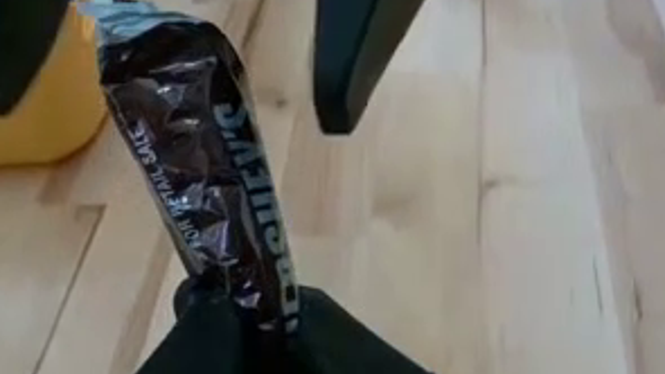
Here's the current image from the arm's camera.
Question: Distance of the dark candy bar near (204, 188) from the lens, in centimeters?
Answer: About 9.6 cm.

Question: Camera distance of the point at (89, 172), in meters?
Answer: About 0.374 m.

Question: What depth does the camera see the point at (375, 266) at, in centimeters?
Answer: About 30.9 cm.

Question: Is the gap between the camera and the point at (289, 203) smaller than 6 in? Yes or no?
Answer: No.

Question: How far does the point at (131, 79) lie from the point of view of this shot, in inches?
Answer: About 3.6 in.

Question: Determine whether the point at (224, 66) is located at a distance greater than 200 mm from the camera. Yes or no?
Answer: No.

